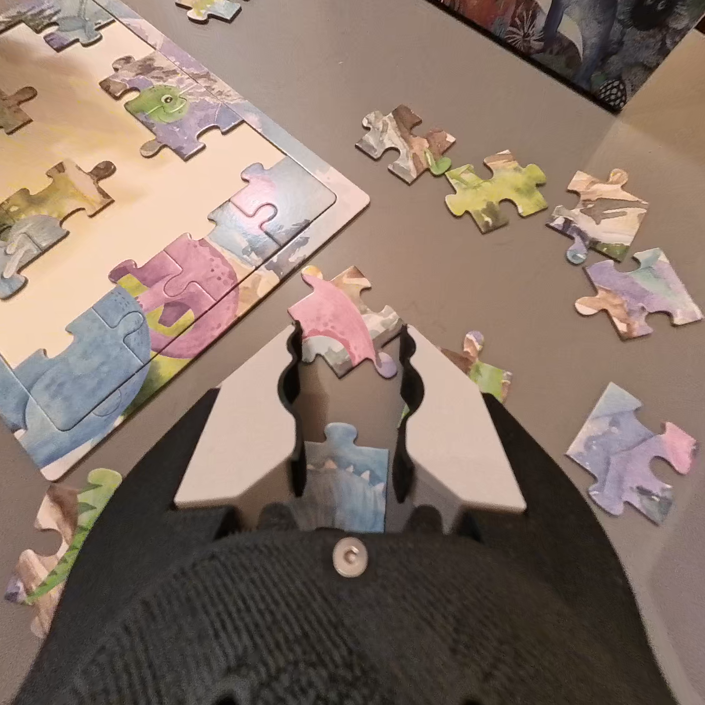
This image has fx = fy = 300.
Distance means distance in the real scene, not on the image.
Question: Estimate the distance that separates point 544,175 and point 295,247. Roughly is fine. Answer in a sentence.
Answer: Point 544,175 and point 295,247 sit about 16 cm from each other.

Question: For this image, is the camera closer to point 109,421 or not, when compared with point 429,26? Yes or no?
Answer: yes

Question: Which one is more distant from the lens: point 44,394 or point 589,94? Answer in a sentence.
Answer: Comparing point 589,94 and point 44,394, the more distant object is point 589,94.

